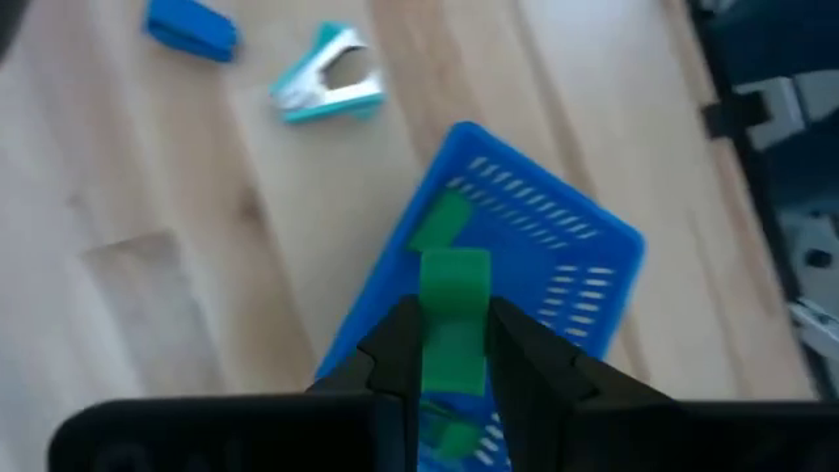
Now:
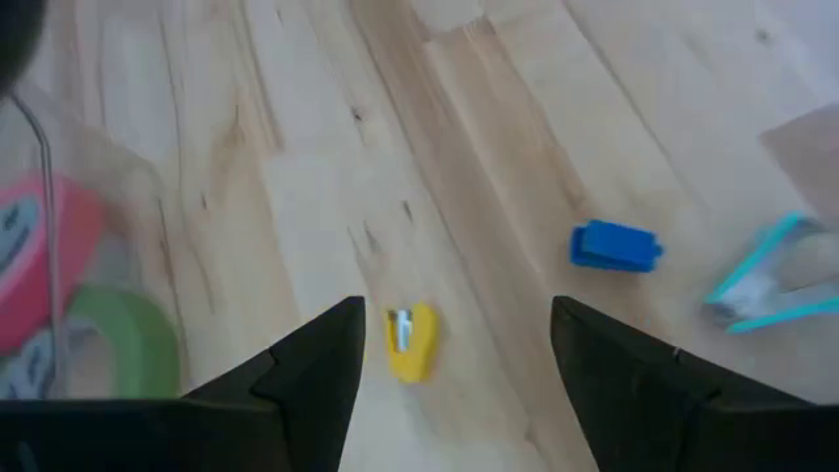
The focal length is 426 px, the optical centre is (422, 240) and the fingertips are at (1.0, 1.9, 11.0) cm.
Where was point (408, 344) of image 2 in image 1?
out of view
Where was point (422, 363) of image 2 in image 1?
out of view
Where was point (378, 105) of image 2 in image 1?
out of view
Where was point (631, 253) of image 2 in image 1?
[207, 35]
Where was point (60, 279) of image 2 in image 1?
out of view
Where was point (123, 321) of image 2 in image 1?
out of view
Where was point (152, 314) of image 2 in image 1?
out of view
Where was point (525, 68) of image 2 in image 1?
out of view
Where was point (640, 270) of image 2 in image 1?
[220, 60]
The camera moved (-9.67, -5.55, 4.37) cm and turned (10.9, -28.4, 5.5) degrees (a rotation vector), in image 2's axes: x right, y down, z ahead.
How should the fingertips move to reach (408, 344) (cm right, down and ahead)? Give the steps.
In image 1: out of view, so can't triangulate
Estimated depth ≈ 20.9 cm
Right of the camera = (x - centre x) · depth / focal length = (408 - 422) · 20.9 / 426 = -0.7 cm
Down from the camera = (y - centre y) · depth / focal length = (344 - 240) · 20.9 / 426 = 5.1 cm
From the fingertips = (right, down, depth) - fingertips = (-0.7, 5.1, 20.9) - (1.0, 1.9, 11.0) = (-1.7, 3.2, 9.9) cm
If I closed now, would that point be between the fingertips? no
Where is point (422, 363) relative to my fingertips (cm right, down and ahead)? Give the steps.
In image 1: out of view, so can't triangulate
Estimated depth ≈ 20.5 cm
Right of the camera = (x - centre x) · depth / focal length = (422 - 422) · 20.5 / 426 = 0.0 cm
Down from the camera = (y - centre y) · depth / focal length = (363 - 240) · 20.5 / 426 = 5.9 cm
From the fingertips = (right, down, depth) - fingertips = (0.0, 5.9, 20.5) - (1.0, 1.9, 11.0) = (-1.0, 4.0, 9.5) cm
If I closed now, would that point be between the fingertips? no
